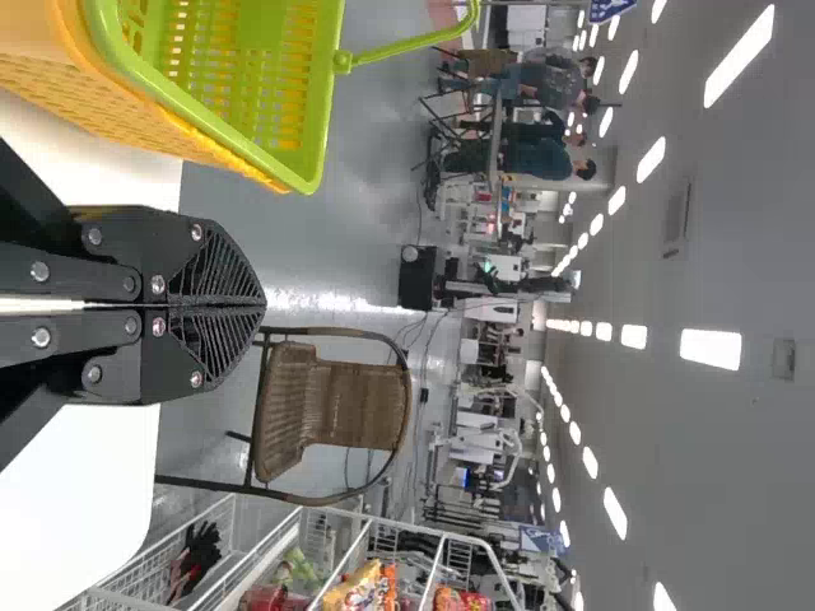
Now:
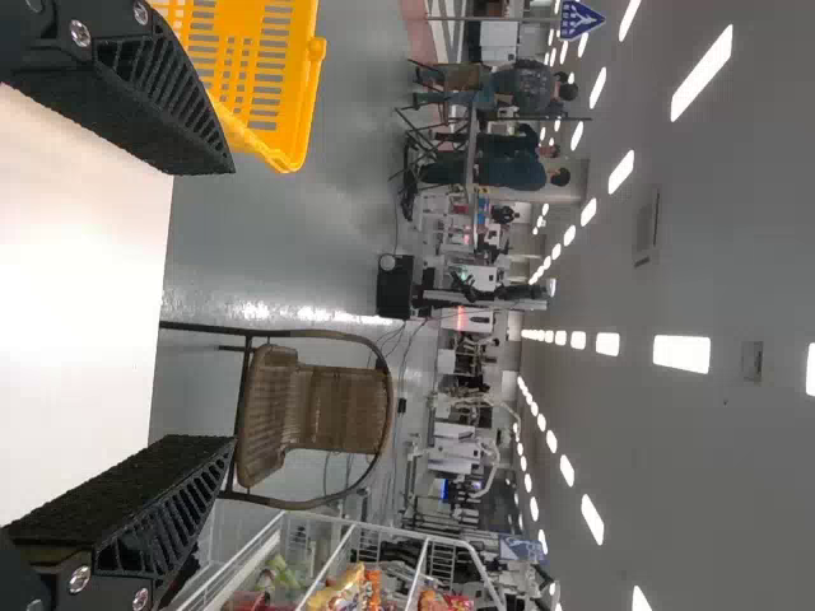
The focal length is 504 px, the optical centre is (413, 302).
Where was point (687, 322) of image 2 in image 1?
[716, 317]
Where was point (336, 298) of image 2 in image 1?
[358, 289]
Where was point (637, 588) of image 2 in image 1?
[660, 586]
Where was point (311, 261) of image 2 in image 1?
[332, 254]
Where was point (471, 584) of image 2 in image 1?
[490, 577]
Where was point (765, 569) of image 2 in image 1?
[795, 574]
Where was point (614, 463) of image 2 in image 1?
[638, 458]
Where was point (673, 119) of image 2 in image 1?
[706, 106]
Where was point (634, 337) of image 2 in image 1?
[662, 331]
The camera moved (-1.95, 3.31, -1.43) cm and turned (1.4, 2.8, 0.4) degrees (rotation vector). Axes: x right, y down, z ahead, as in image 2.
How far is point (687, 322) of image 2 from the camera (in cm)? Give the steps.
In image 1: (716, 317)
Lens distortion: small
With the camera's turn undone = (716, 317) rotated by (-1.4, -2.8, -0.4) degrees = (684, 327)
Parallax in y = 327 - 322 = 5 px, too small to triangulate
Depth by eye ≈ 417.8 cm
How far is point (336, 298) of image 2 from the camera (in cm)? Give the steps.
In image 1: (358, 289)
Lens distortion: small
With the camera's turn undone = (358, 289) rotated by (-1.4, -2.8, -0.4) degrees = (333, 302)
Parallax in y = 302 - 298 = 4 px, too small to triangulate
Depth by eye ≈ 347.2 cm
